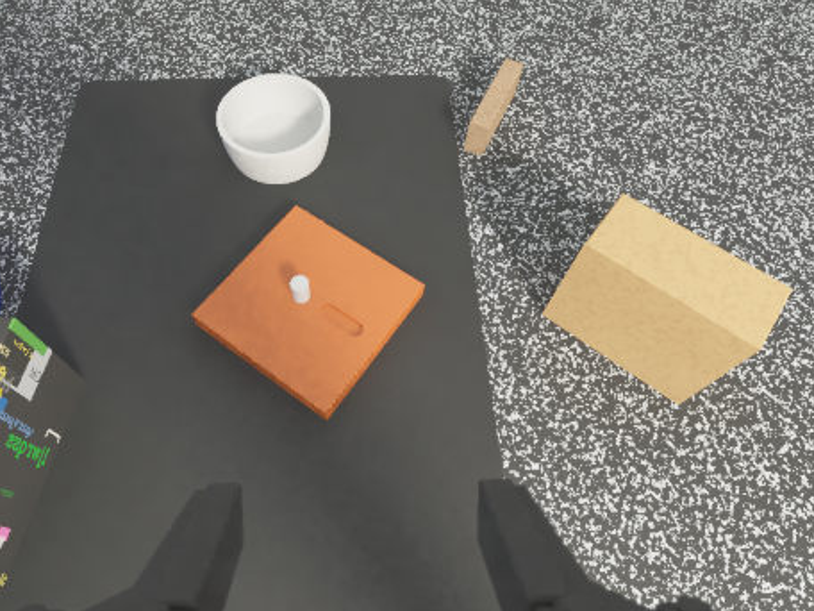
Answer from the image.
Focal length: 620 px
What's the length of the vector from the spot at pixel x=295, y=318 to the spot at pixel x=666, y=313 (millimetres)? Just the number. 220
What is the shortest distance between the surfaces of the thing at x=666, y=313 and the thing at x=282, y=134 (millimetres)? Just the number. 199
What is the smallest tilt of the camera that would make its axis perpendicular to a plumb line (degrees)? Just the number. 63
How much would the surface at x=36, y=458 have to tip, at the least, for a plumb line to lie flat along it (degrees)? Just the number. 0
